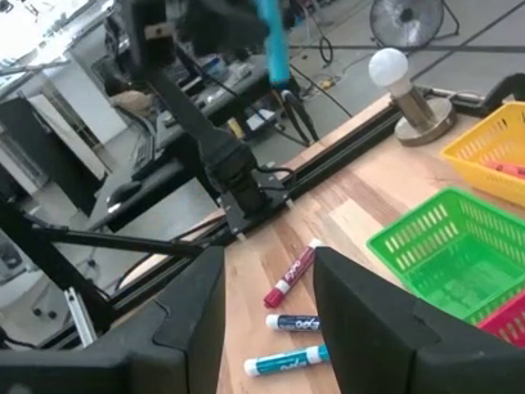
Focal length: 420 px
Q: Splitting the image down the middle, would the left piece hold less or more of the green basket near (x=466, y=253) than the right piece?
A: less
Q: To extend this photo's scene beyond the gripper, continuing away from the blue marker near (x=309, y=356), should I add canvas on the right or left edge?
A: left
